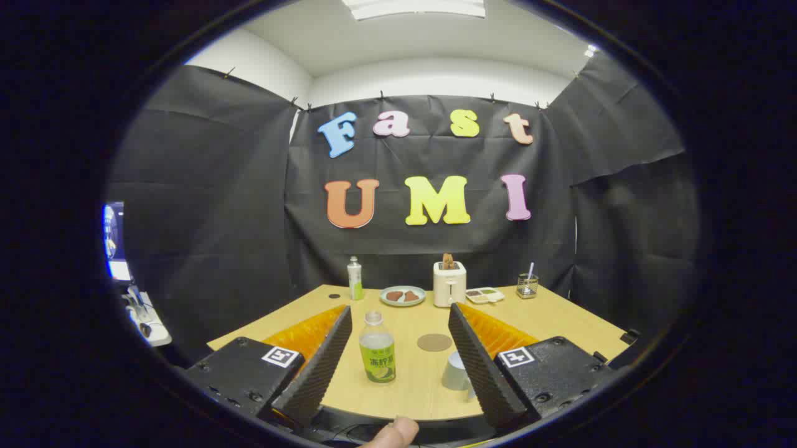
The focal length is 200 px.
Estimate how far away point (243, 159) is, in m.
0.733
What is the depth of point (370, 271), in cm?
102.9
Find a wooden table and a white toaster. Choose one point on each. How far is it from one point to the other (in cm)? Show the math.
Wooden table: at (560, 317), depth ≈ 44.5 cm
White toaster: at (449, 283), depth ≈ 70.1 cm
Offset in the image plane ≈ 37.9 cm
Depth offset = 70.1 - 44.5 = 25.6 cm
Distance = √(offset in the image plane² + depth offset²) = √(37.9² + 25.6²) = 45.7 cm
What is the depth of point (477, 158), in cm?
105.2
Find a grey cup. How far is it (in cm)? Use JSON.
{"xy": [457, 371], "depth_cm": 23.4}
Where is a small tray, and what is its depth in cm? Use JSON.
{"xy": [485, 295], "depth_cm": 76.0}
